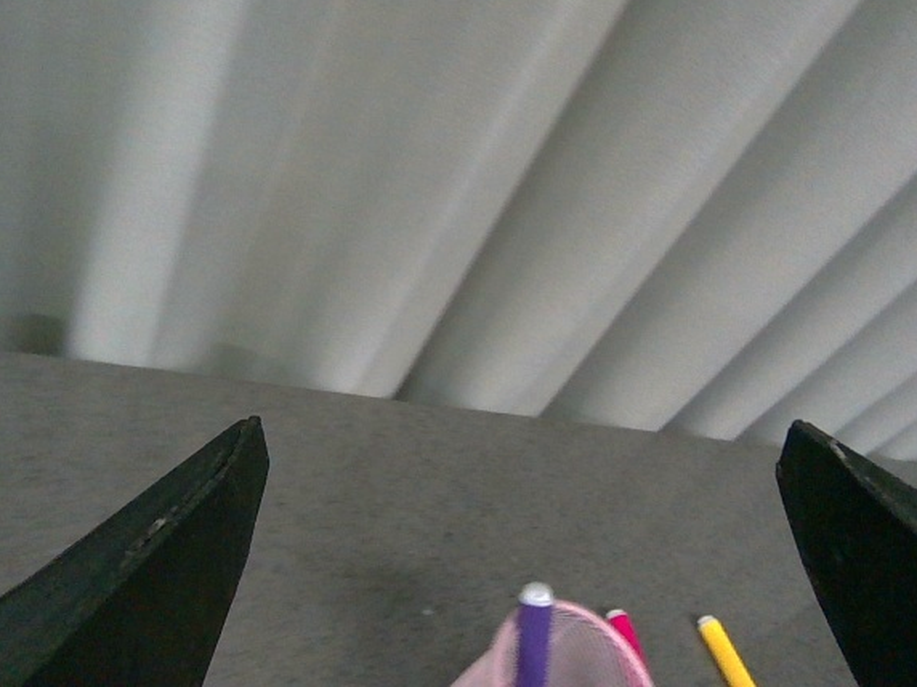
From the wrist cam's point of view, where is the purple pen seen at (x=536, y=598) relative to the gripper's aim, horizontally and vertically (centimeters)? right: 2.6 cm, then down: 18.5 cm
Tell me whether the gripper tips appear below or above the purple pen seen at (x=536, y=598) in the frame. above
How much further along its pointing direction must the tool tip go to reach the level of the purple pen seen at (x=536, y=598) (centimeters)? 10.6 cm
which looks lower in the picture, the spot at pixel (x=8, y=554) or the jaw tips the spot at pixel (x=8, y=554)
